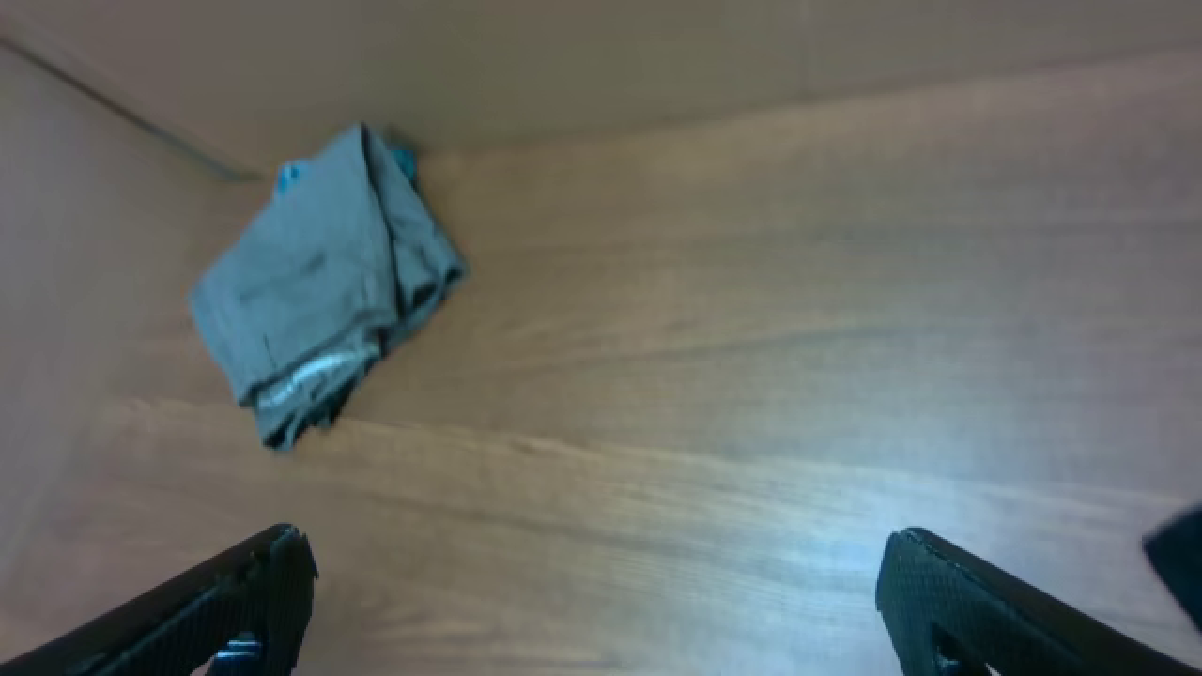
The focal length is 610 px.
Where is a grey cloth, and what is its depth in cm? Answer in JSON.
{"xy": [335, 275], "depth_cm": 65.9}
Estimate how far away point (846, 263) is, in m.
0.52
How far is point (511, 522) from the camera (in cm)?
53.7
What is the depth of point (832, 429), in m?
0.47
